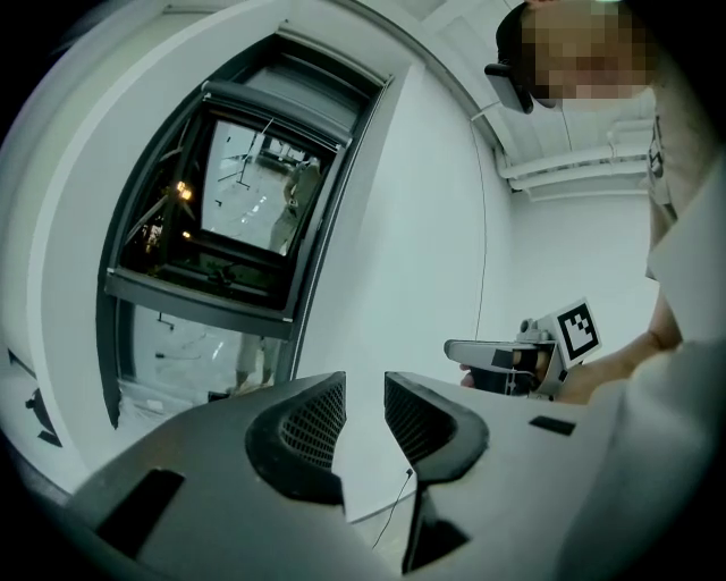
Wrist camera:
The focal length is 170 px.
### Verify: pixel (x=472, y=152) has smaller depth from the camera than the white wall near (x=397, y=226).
No.

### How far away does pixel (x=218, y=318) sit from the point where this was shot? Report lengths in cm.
44.9 cm.

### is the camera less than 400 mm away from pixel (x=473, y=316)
No.

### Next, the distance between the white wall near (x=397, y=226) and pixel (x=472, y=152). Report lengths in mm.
960 mm.

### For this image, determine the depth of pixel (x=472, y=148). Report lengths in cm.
81.4 cm.

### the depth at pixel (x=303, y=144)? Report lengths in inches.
23.4 in.

